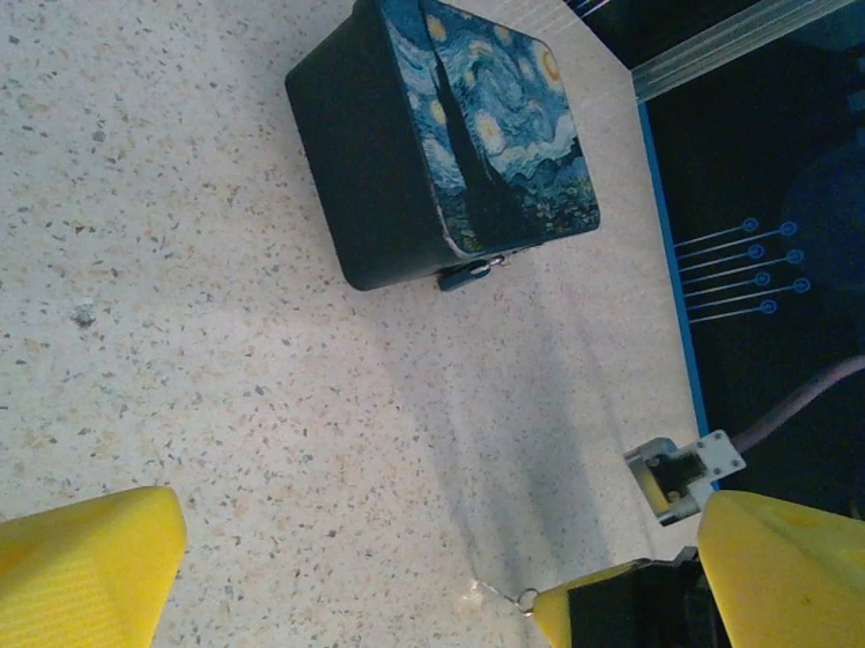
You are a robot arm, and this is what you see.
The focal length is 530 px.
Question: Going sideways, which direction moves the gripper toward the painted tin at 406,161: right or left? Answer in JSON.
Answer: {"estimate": "left"}

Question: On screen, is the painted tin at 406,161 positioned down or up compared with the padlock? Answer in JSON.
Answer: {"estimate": "up"}

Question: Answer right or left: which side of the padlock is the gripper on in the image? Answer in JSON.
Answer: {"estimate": "left"}

